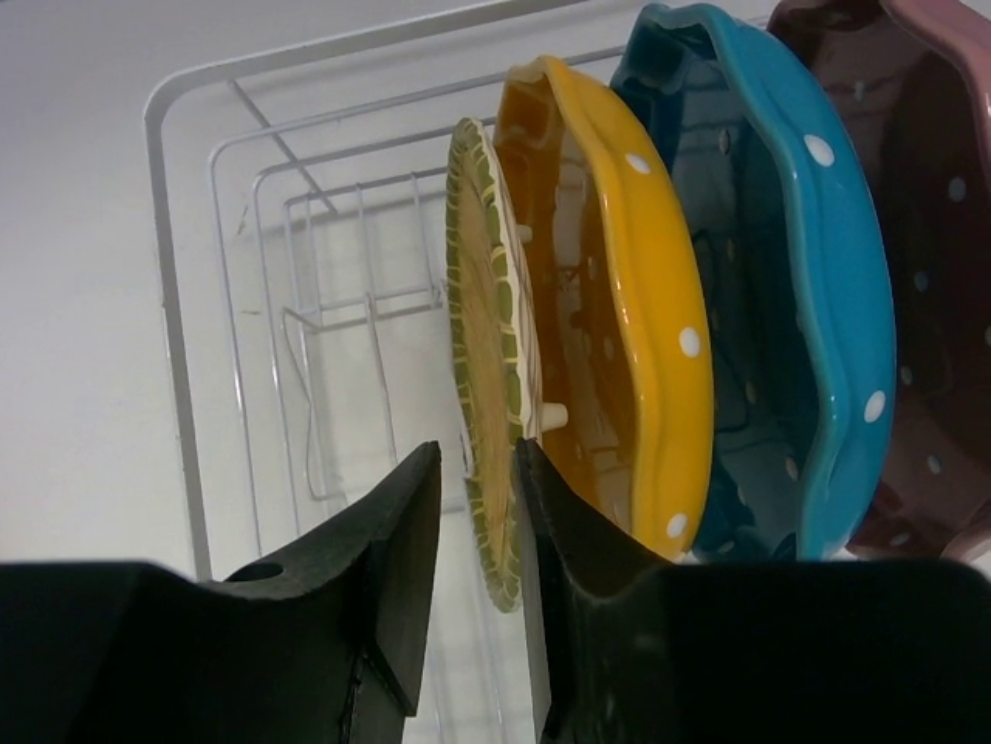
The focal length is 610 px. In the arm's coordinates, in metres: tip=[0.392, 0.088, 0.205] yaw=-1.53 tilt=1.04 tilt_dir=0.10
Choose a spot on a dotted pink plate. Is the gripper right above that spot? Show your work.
Dotted pink plate: pixel (914, 233)
Where the gripper would land: (528, 467)
Error right in the image ≈ 0.123 m
Error up in the image ≈ 0.062 m
Image right, in the arm's axes = (cos(yaw), sin(yaw)) = (cos(-1.53), sin(-1.53)) = (0.041, -0.999)
Image up, in the arm's axes = (-sin(yaw), cos(yaw)) = (0.999, 0.041)
Move = error right × image right + error up × image up = 0.123 × (0.041, -0.999) + 0.062 × (0.999, 0.041) = (0.067, -0.120) m
Target = tip + move = (0.392, 0.088) + (0.067, -0.120) = (0.459, -0.032) m
Length of the move = √(0.067² + (-0.120)²) = 0.137 m
Lined up (within 0.02 m)? 0.137 ≥ 0.02, so no
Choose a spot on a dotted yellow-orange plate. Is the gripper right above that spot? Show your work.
Dotted yellow-orange plate: pixel (620, 310)
Where the gripper would land: (528, 467)
Error right in the image ≈ 0.034 m
Error up in the image ≈ 0.031 m
Image right, in the arm's axes = (cos(yaw), sin(yaw)) = (cos(-1.53), sin(-1.53)) = (0.041, -0.999)
Image up, in the arm's axes = (-sin(yaw), cos(yaw)) = (0.999, 0.041)
Move = error right × image right + error up × image up = 0.034 × (0.041, -0.999) + 0.031 × (0.999, 0.041) = (0.032, -0.033) m
Target = tip + move = (0.392, 0.088) + (0.032, -0.033) = (0.424, 0.055) m
Length of the move = √(0.032² + (-0.033)²) = 0.046 m
Lined up (within 0.02 m)? 0.046 ≥ 0.02, so no
